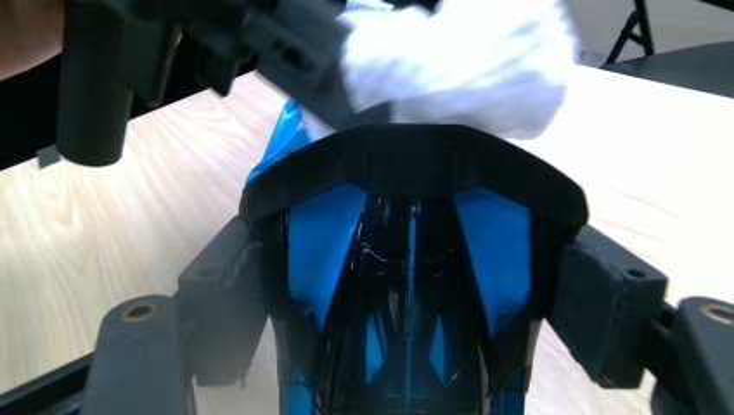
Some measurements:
Q1. What's the length of the vector from pixel (160, 182) to pixel (670, 242) (inches)?
A1. About 16.3 inches, straight-line.

Q2. How far away does pixel (558, 389) sit from the point where this was shot (inches)?
A2. Pixel (558, 389) sits about 7.2 inches away.

Q3. Is it pixel (160, 182) or pixel (551, 303) that's closer to the camera?
A3. Pixel (551, 303) is in front.

Q4. Is pixel (670, 242) more distant from the camera than 6 inches? True or false?
A4. true

Q5. depth of pixel (71, 291)
In inches, please.
A5. It's roughly 10.6 inches from the lens.

Q6. How far is pixel (596, 360) from where the picture was taken (inches)?
A6. Close to 2.8 inches.

